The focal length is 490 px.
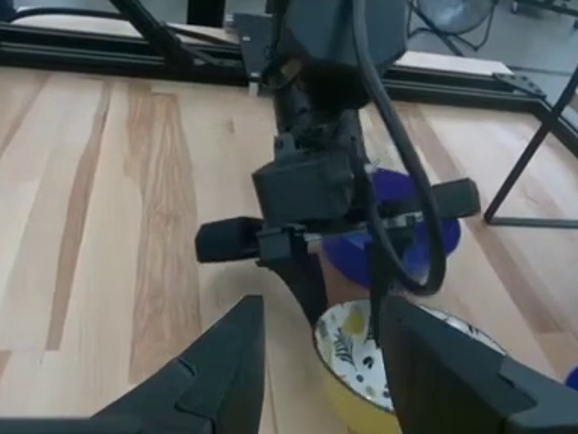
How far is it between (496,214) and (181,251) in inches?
12.66

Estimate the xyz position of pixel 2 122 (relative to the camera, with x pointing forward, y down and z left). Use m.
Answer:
(0.467, -0.091, 0.277)

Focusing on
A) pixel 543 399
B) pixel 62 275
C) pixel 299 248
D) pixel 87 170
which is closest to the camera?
pixel 543 399

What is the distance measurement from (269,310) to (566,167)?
458mm

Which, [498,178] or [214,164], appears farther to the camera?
[498,178]

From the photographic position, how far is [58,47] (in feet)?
1.877

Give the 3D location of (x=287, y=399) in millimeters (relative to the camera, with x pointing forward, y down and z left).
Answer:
(307, 115, 1)

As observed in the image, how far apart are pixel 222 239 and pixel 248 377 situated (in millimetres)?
250

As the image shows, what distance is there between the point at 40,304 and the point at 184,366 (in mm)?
297

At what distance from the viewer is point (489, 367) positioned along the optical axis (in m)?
0.071

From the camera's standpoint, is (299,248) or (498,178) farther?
(498,178)

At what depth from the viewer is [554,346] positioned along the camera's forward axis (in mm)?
384

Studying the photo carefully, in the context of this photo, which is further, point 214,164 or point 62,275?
point 214,164

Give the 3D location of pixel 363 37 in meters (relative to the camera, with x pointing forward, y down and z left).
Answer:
(0.234, -0.084, -0.035)

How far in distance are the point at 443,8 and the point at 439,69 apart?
118.31 inches

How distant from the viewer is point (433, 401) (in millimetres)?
78

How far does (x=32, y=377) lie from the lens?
28.5 cm

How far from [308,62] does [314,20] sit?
2.0 cm

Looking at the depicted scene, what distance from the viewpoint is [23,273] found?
34.0 cm

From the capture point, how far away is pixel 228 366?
7.1 cm

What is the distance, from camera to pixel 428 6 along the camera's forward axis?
335.2 cm

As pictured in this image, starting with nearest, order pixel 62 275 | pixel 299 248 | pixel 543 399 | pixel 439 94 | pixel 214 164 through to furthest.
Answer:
pixel 543 399 < pixel 299 248 < pixel 62 275 < pixel 214 164 < pixel 439 94

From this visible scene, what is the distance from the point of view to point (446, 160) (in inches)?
22.43
